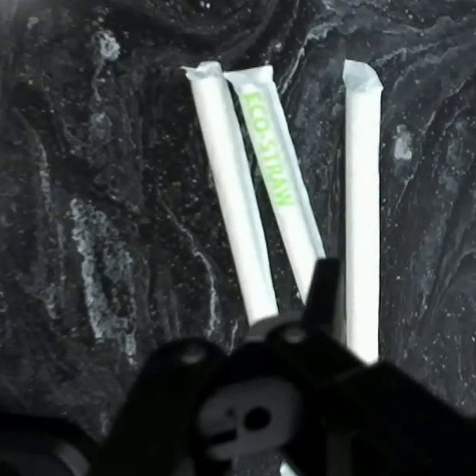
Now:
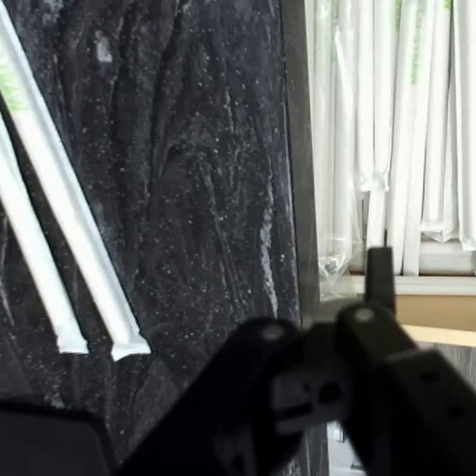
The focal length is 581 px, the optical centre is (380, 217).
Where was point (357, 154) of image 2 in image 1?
out of view
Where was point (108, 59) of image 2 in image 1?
[407, 156]
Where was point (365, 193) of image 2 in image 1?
out of view
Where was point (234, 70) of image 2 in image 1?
out of view
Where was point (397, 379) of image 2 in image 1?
on the gripper
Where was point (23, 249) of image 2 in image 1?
hidden
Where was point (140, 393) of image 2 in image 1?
out of view
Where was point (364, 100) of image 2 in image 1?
out of view
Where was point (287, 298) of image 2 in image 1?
out of view
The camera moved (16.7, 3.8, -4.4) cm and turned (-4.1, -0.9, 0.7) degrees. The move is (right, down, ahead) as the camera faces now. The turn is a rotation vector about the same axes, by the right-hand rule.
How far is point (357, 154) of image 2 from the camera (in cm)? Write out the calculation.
Same point in image 1: out of view, so can't triangulate
Depth by eye ≈ 43.0 cm
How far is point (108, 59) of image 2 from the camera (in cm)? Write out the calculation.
Same point in image 1: (407, 156)
Lens distortion: small
Without the rotation = (407, 156) rotated by (4.1, 0.9, -0.7) degrees = (415, 113)
Disparity in x = 415 − 108 = 307 px
Pixels from centre = 415 − 380 = 35 px
Depth = (focal length × move right − pixels from centre × move ahead) / disparity = (581 × 16.7 − 35 × (-4.4)) / 307 = (9702.7 − (-154)) / 307 = 9856.7 / 307 = 32.1 cm
